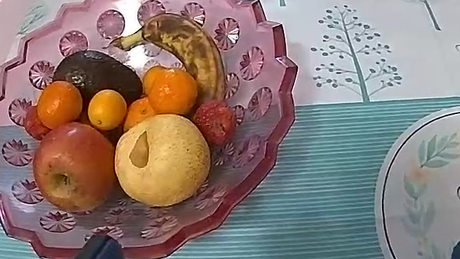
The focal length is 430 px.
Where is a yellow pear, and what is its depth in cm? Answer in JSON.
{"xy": [162, 159], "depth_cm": 27.9}
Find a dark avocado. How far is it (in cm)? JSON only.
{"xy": [97, 73], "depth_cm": 33.9}
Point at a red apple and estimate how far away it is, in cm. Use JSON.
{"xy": [73, 164], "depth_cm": 27.5}
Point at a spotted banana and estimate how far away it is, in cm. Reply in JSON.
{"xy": [191, 50], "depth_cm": 35.4}
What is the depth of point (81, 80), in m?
0.332
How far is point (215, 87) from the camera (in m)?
0.345
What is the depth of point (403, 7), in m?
0.448
